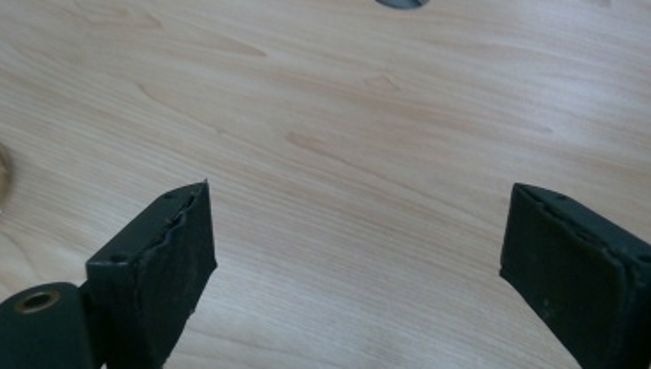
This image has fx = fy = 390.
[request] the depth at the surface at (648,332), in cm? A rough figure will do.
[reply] 7 centimetres
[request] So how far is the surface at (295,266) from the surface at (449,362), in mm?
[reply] 75 millimetres
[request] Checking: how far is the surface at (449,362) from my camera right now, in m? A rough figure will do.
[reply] 0.16 metres
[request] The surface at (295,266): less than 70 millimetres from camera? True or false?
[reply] False
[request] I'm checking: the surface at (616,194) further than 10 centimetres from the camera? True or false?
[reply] True
